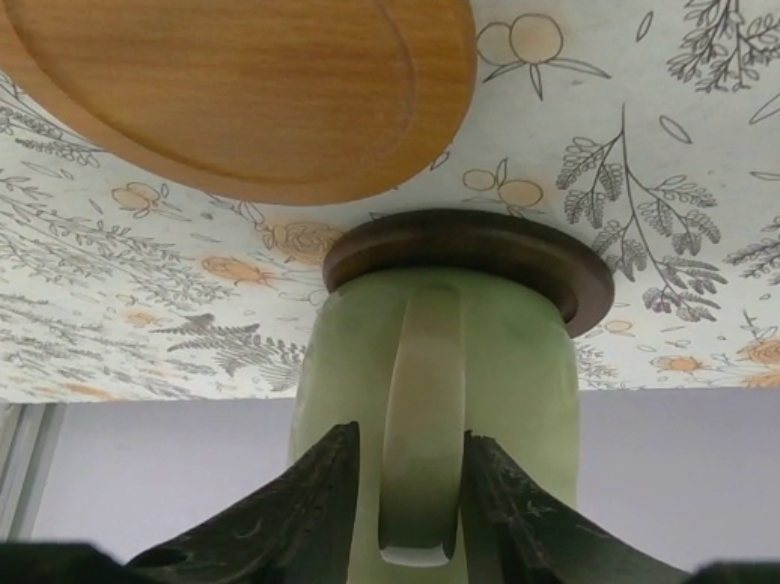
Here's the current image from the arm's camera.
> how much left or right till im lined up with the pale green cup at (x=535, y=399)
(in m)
0.031 m to the right
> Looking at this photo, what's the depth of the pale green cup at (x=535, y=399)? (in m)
0.167 m
